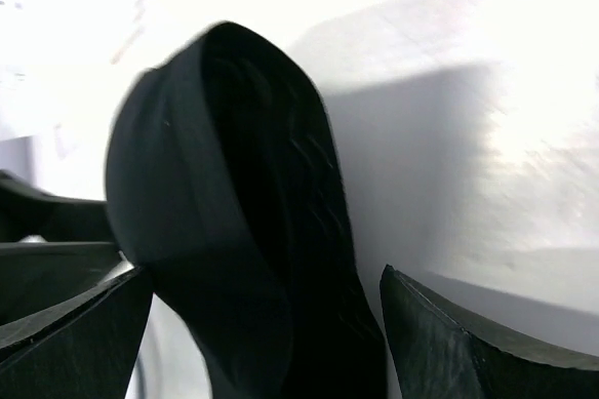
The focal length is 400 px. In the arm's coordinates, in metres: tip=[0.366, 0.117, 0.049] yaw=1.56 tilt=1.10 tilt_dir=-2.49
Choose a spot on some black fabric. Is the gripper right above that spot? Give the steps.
Black fabric: pixel (226, 203)
Where the gripper would land: (264, 276)
Offset right in the picture ~ 0.023 m (as if seen from straight overhead; perspective puts the point's pixel left of the landing spot)
Offset up in the picture ~ 0.028 m
Picture right, in the arm's axes = (cos(yaw), sin(yaw)) = (cos(1.56), sin(1.56)) = (0.011, 1.000)
Picture up, in the arm's axes = (-sin(yaw), cos(yaw)) = (-1.000, 0.011)
Move = offset right * picture right + offset up * picture up = 0.023 * (0.011, 1.000) + 0.028 * (-1.000, 0.011) = (-0.028, 0.023) m
New position = tip + move = (0.366, 0.117) + (-0.028, 0.023) = (0.338, 0.140) m
Length of the move = sqrt((-0.028)**2 + 0.023**2) = 0.036 m
Lined up (within 0.02 m)? 0.036 >= 0.02, so no
